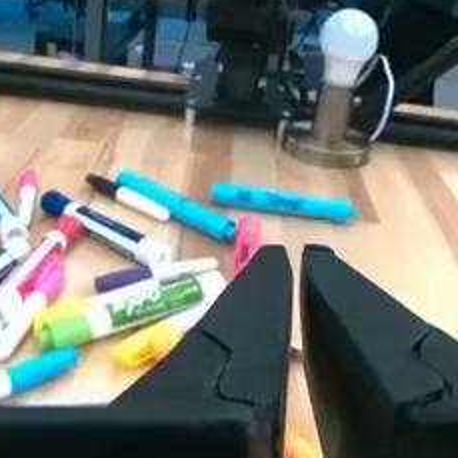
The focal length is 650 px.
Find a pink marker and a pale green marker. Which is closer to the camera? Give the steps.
Pink marker: at (27, 199), depth ≈ 49.1 cm
Pale green marker: at (117, 313), depth ≈ 36.8 cm
Comparison: 36.8 < 49.1
Answer: pale green marker
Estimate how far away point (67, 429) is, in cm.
3.5
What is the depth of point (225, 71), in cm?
73.7
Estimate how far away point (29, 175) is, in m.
0.534
